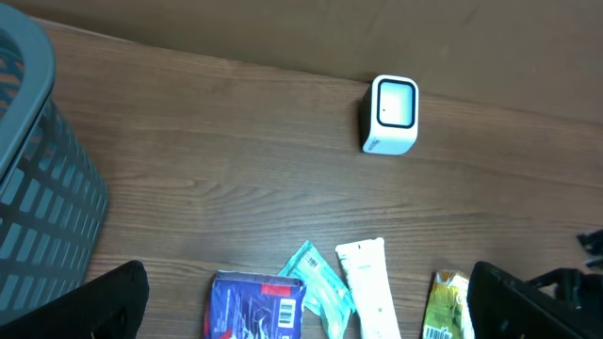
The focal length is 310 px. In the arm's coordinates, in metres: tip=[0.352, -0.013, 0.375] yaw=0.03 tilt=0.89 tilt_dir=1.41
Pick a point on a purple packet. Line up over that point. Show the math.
Purple packet: at (254, 310)
Where the gripper would land: (244, 296)
Offset right in the picture ≈ 0.014 m
Offset up in the picture ≈ -0.016 m
Picture right, in the arm's axes = (cos(yaw), sin(yaw)) = (cos(0.03), sin(0.03)) = (1.000, 0.030)
Picture up, in the arm's axes = (-sin(yaw), cos(yaw)) = (-0.030, 1.000)
Move = offset right × picture right + offset up × picture up = 0.014 × (1.000, 0.030) + (-0.016) × (-0.030, 1.000) = (0.014, -0.016) m
New position = tip + move = (0.352, -0.013) + (0.014, -0.016) = (0.366, -0.029) m
Distance to move = √(0.014² + (-0.016)²) = 0.021 m
Lined up before the move (within 0.02 m)? 0.021 ≥ 0.02, so no
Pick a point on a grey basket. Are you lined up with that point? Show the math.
Grey basket: at (53, 186)
Where the gripper would land: (244, 296)
Offset right in the picture ≈ -0.187 m
Offset up in the picture ≈ 0.089 m
Picture right, in the arm's axes = (cos(yaw), sin(yaw)) = (cos(0.03), sin(0.03)) = (1.000, 0.030)
Picture up, in the arm's axes = (-sin(yaw), cos(yaw)) = (-0.030, 1.000)
Move = offset right × picture right + offset up × picture up = -0.187 × (1.000, 0.030) + 0.089 × (-0.030, 1.000) = (-0.190, 0.083) m
New position = tip + move = (0.352, -0.013) + (-0.190, 0.083) = (0.162, 0.070) m
Distance to move = √((-0.190)² + 0.083²) = 0.207 m
Lined up (within 0.02 m)? 0.207 ≥ 0.02, so no
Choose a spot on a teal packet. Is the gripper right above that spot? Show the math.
Teal packet: at (330, 301)
Where the gripper would land: (244, 296)
Offset right in the picture ≈ 0.122 m
Offset up in the picture ≈ -0.006 m
Picture right, in the arm's axes = (cos(yaw), sin(yaw)) = (cos(0.03), sin(0.03)) = (1.000, 0.030)
Picture up, in the arm's axes = (-sin(yaw), cos(yaw)) = (-0.030, 1.000)
Move = offset right × picture right + offset up × picture up = 0.122 × (1.000, 0.030) + (-0.006) × (-0.030, 1.000) = (0.122, -0.002) m
New position = tip + move = (0.352, -0.013) + (0.122, -0.002) = (0.474, -0.015) m
Distance to move = √(0.122² + (-0.002)²) = 0.122 m
Lined up (within 0.02 m)? 0.122 ≥ 0.02, so no
